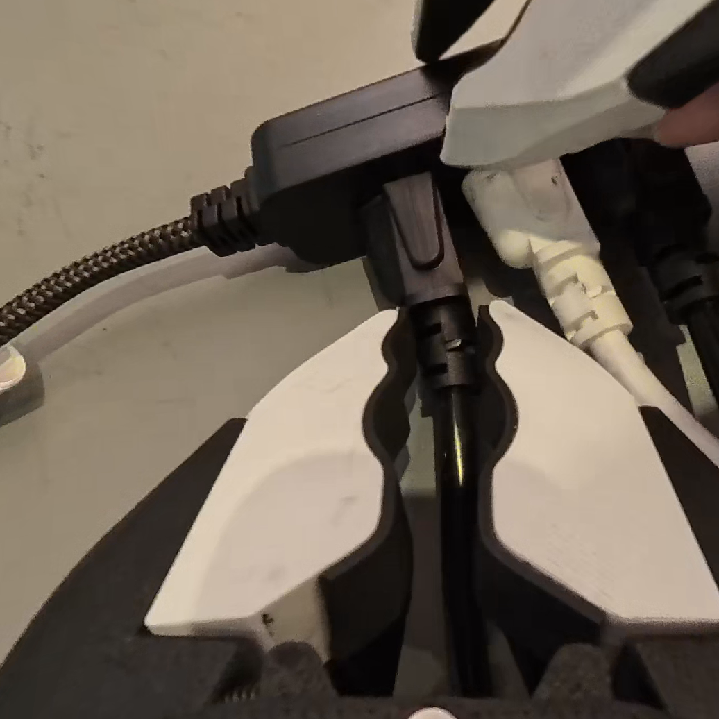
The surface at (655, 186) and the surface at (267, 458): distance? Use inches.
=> Around 4.0 in.
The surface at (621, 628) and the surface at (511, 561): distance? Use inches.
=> Around 0.6 in.
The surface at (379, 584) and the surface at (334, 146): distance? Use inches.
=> Around 4.1 in.
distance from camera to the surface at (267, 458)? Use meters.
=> Around 0.089 m.
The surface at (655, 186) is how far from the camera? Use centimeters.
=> Around 11.7 cm.
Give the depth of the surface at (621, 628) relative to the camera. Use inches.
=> Around 2.3 in.
